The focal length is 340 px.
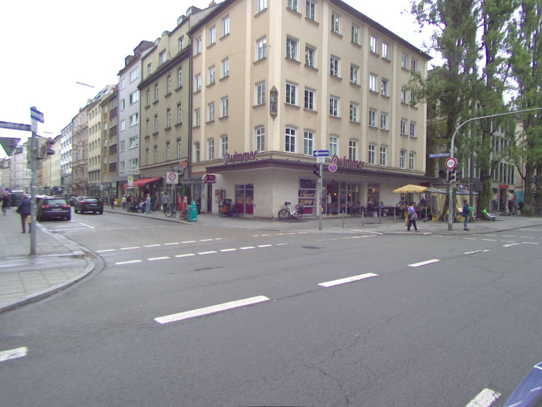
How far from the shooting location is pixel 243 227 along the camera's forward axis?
17.2 metres

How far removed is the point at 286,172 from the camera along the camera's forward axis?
22.4 meters

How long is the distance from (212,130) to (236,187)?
5.82m

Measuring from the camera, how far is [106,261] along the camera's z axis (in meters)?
8.28

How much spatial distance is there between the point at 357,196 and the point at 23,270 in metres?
24.2

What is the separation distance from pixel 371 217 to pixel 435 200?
5.52 metres

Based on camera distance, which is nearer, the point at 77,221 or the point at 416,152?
the point at 77,221

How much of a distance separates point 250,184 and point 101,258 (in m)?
15.4

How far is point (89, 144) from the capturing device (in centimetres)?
6329

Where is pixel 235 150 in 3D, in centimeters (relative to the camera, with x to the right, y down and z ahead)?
(-239, -345, 2271)

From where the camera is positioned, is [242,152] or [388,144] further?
[388,144]

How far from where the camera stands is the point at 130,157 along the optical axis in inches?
1746

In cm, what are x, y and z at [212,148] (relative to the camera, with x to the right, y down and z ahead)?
(-493, -447, 2821)

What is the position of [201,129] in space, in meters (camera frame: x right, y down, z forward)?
(-6.06, -6.21, 29.25)

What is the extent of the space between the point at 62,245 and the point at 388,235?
12.3 m

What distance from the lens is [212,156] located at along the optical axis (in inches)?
1112

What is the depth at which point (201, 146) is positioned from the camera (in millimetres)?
29294

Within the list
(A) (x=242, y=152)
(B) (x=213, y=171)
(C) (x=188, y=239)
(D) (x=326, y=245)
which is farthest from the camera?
(B) (x=213, y=171)

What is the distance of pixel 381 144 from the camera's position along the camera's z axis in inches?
1167

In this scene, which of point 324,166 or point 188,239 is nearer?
point 188,239

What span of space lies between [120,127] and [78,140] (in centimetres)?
2533

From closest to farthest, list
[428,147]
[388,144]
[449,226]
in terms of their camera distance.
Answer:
[449,226]
[388,144]
[428,147]

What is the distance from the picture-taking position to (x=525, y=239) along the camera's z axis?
43.1 ft
